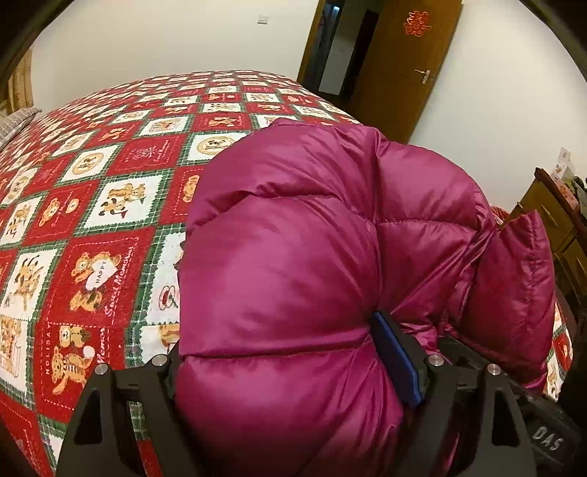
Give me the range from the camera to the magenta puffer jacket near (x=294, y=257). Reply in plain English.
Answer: Its depth is about 7.9 cm.
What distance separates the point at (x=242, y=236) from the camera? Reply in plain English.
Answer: 8.1 cm or so.
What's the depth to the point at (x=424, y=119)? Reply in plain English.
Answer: 153.0 cm or so.
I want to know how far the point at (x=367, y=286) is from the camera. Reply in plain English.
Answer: Close to 9.6 cm.
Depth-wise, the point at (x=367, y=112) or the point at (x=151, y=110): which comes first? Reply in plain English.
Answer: The point at (x=151, y=110), by the look of it.
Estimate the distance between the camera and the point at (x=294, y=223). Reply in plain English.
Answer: 8.4 cm, roughly.
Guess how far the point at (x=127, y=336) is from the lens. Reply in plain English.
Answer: That's 10.0 cm.
